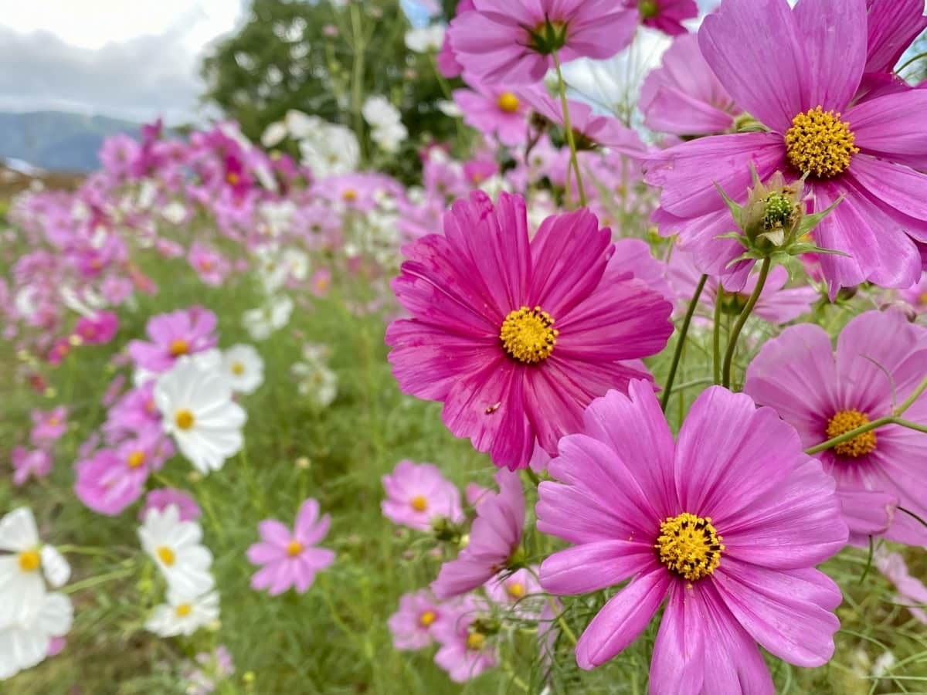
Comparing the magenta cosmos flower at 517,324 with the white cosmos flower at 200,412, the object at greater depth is the white cosmos flower.
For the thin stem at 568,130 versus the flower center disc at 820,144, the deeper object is the thin stem.
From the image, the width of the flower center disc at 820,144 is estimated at 1.6 centimeters.
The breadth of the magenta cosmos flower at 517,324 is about 7.2 centimeters.
